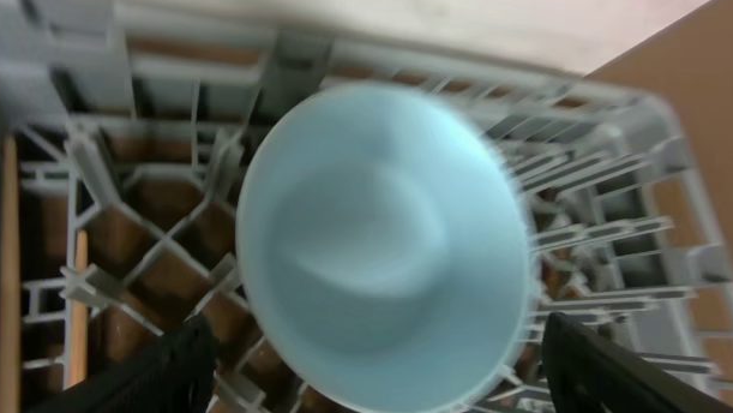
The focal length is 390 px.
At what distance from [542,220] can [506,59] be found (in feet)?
0.577

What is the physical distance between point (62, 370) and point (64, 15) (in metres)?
0.159

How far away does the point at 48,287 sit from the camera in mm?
189

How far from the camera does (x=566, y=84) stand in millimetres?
281

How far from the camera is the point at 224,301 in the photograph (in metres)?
0.227

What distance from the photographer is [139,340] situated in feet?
0.673

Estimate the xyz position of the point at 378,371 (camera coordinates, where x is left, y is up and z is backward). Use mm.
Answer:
(-5, -69, -162)

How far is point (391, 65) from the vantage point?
0.738 feet

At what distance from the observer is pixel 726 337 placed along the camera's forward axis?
30.9cm

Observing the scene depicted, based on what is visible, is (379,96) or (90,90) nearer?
(379,96)

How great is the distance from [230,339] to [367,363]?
9.9cm

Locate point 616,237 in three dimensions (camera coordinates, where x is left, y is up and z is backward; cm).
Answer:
(-22.7, -2.8, -35.0)

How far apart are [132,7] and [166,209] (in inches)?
4.32

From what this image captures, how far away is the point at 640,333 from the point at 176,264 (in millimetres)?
388

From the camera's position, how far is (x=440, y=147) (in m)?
0.177

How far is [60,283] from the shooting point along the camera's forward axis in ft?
0.629

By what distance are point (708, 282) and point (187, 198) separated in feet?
1.323

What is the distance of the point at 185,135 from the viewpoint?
0.774ft

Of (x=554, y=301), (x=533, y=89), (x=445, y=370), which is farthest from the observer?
(x=554, y=301)

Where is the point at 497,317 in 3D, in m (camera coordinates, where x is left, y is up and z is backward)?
(-0.056, -0.047, -0.165)

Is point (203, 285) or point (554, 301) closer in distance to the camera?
point (203, 285)

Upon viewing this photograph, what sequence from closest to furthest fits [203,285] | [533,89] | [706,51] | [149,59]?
[149,59] → [203,285] → [533,89] → [706,51]

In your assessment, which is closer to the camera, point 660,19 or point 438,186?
point 438,186
